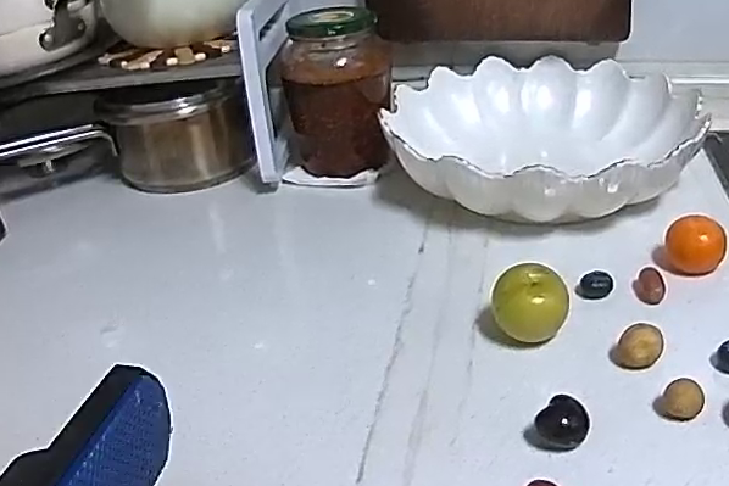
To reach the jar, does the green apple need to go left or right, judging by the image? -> Left.
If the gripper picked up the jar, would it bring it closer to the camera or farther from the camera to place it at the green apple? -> Closer.
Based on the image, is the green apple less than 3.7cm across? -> No.
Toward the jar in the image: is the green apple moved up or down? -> Up.
